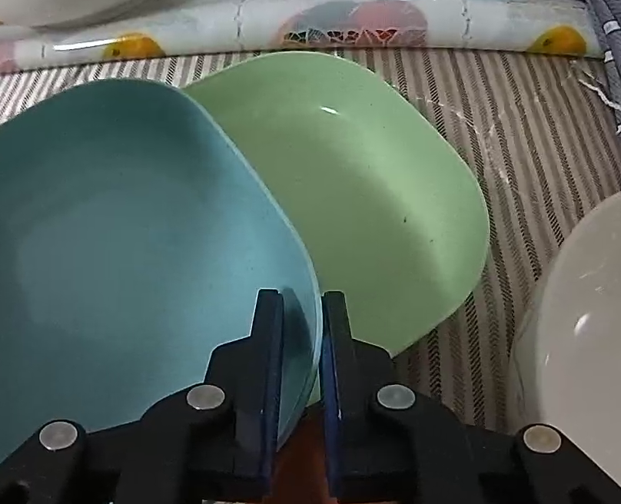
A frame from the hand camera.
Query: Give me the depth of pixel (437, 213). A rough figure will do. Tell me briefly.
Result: Looks like 183 mm.
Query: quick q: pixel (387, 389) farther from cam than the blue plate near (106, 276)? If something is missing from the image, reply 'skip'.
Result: No
